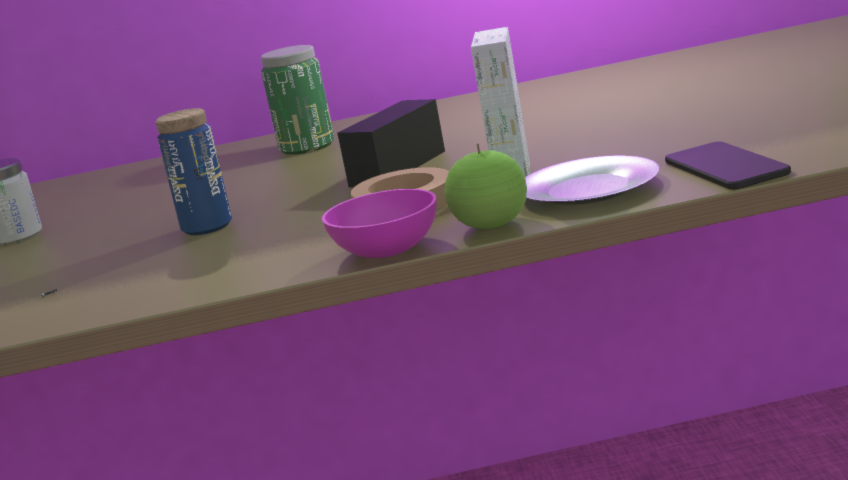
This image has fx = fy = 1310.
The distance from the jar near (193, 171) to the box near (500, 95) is 1.2 feet.
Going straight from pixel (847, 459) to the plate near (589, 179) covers 2.8 feet.
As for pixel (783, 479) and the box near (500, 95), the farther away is pixel (783, 479).
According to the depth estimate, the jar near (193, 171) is 4.9 feet from the camera.
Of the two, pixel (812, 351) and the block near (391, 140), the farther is pixel (812, 351).
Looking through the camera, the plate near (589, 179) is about 4.7 feet away.
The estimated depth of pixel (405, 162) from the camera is 5.2 feet.
